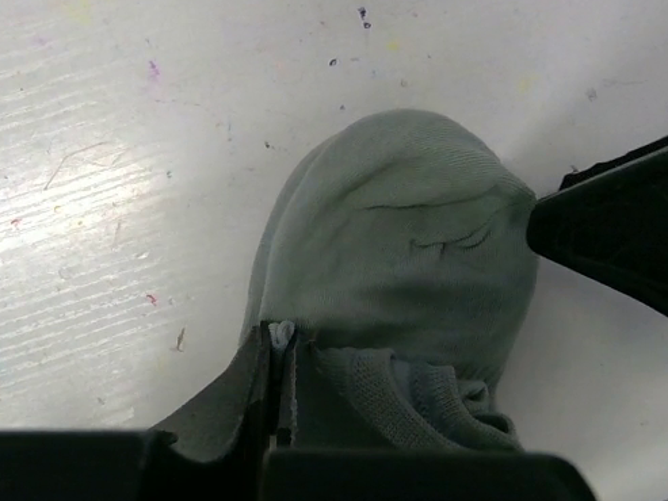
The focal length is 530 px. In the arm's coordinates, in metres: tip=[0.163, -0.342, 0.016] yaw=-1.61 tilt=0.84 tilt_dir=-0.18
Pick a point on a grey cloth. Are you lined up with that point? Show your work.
Grey cloth: pixel (393, 255)
Going straight down, the gripper lands at: (280, 335)
Error right in the picture ≈ 0.031 m
Error up in the picture ≈ 0.024 m
Picture right, in the arm's axes = (cos(yaw), sin(yaw)) = (cos(-1.61), sin(-1.61)) = (-0.039, -0.999)
Picture up, in the arm's axes = (-sin(yaw), cos(yaw)) = (0.999, -0.039)
Move = error right * picture right + error up * picture up = 0.031 * (-0.039, -0.999) + 0.024 * (0.999, -0.039) = (0.023, -0.032) m
Target = tip + move = (0.163, -0.342) + (0.023, -0.032) = (0.186, -0.374) m
Distance to move = sqrt(0.023^2 + (-0.032)^2) = 0.039 m
Lined up (within 0.02 m)? 0.039 >= 0.02, so no
